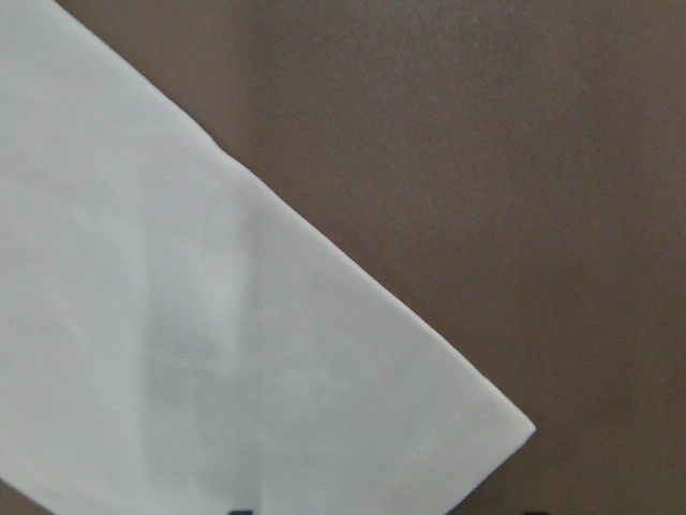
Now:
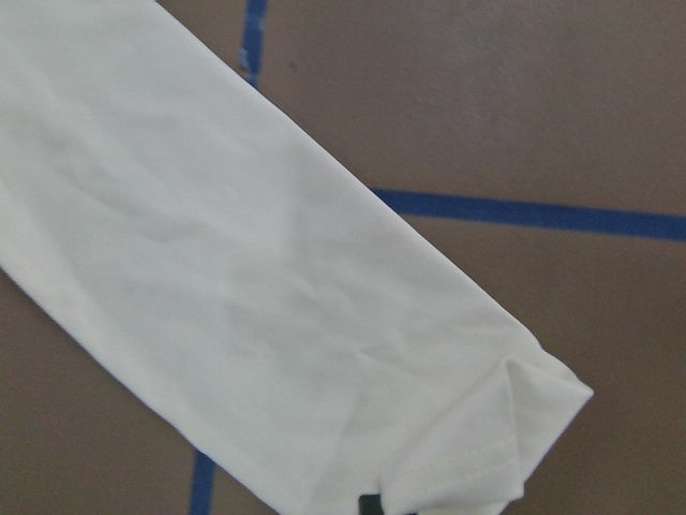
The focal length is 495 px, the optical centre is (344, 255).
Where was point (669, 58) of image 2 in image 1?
out of view
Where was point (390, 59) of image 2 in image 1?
out of view
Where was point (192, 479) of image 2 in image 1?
out of view
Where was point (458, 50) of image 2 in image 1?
out of view
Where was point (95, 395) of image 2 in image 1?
out of view
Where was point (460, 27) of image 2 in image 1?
out of view
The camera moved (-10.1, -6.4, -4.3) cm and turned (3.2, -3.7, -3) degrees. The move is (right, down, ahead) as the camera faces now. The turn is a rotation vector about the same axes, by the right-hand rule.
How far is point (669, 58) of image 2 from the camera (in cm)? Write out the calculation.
Match in image 1: out of view, so can't triangulate
Depth: about 20.4 cm
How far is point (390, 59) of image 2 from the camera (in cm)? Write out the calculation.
Match in image 1: out of view, so can't triangulate
Depth: about 22.0 cm
